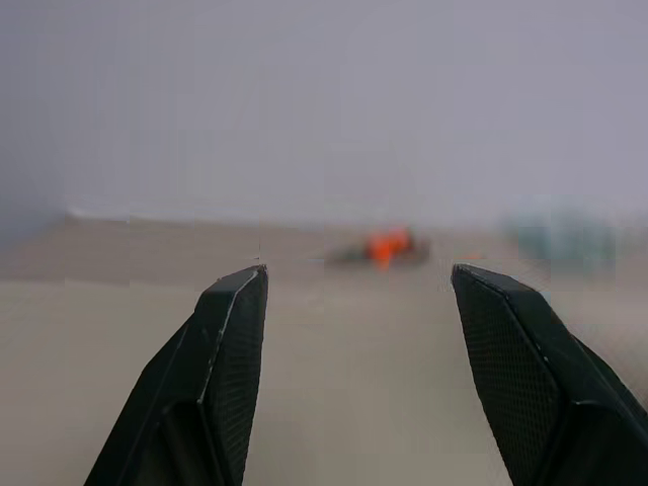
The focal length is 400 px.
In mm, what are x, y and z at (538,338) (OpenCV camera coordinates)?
(36, 16, 66)

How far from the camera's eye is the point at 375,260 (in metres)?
0.57

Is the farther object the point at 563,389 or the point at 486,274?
the point at 486,274

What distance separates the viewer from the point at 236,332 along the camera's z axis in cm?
7.4

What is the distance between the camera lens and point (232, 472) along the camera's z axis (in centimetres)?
6.8

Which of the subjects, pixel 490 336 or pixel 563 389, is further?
pixel 490 336

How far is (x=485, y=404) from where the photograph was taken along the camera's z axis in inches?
3.38

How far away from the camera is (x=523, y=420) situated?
0.223 ft

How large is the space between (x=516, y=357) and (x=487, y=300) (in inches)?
0.59

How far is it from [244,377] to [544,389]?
5.2 centimetres

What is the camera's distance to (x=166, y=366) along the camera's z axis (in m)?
0.06

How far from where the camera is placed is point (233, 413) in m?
0.07

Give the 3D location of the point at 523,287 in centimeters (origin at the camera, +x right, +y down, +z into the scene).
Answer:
(4.0, 0.9, 7.9)

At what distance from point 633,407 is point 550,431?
1.2cm

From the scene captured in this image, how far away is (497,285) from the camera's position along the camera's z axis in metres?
0.08

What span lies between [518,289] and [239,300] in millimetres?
55

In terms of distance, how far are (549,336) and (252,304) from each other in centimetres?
5.7

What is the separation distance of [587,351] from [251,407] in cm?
6.3

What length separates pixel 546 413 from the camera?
0.06 metres

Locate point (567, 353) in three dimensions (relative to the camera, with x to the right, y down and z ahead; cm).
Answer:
(3.9, 1.8, 6.4)
